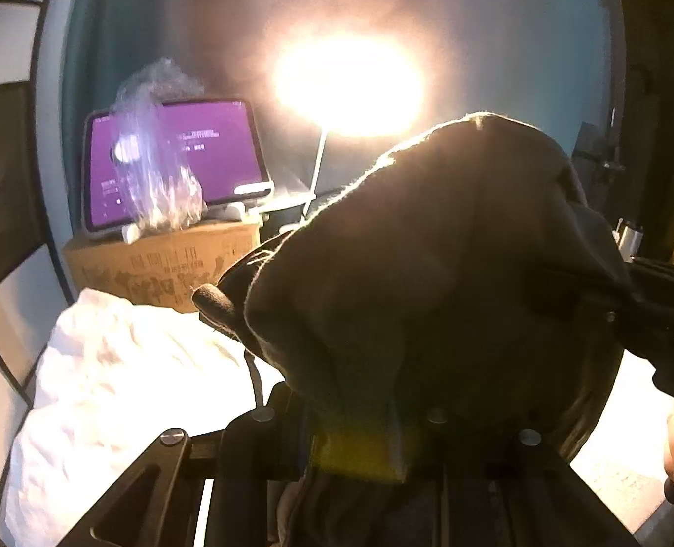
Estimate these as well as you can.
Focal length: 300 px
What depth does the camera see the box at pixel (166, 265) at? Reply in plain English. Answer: I'd say 0.324 meters.
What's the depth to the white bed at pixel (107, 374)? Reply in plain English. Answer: Somewhere near 0.218 meters.
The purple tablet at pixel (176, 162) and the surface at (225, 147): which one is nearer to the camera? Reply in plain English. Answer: The purple tablet at pixel (176, 162) is closest.
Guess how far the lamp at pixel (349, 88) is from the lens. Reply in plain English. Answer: Maybe 0.306 meters.
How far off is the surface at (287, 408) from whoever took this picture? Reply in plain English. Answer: 0.082 meters or so.
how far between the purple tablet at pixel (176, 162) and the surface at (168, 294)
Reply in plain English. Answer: Best guess: 0.163 meters.
